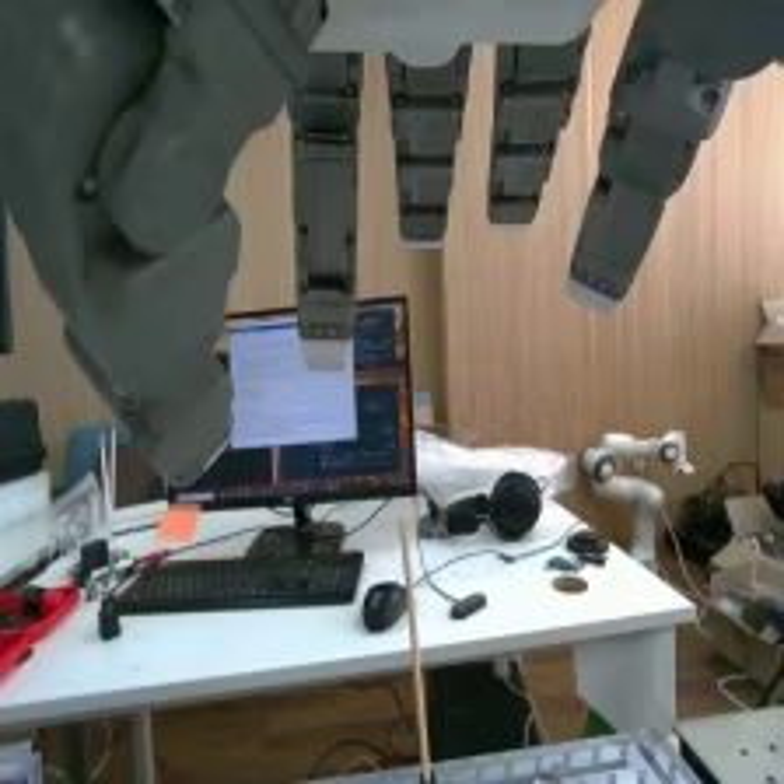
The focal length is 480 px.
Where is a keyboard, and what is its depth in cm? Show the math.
Location: (239, 582)
Endpoints: (119, 593), (357, 578)
Span in the image = sqrt((357 - 119)**2 + (593 - 578)**2) = 238 px
Physical span ~ 42.7 cm
Distance from the camera = focal length * physical span / span in the image = 480 * 42.7 / 238 = 86.1 cm
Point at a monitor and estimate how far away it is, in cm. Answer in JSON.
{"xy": [295, 411], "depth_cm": 102.5}
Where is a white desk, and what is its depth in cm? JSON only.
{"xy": [523, 614], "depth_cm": 73.4}
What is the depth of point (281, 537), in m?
1.058
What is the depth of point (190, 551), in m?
1.047
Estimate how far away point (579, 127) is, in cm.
253.4
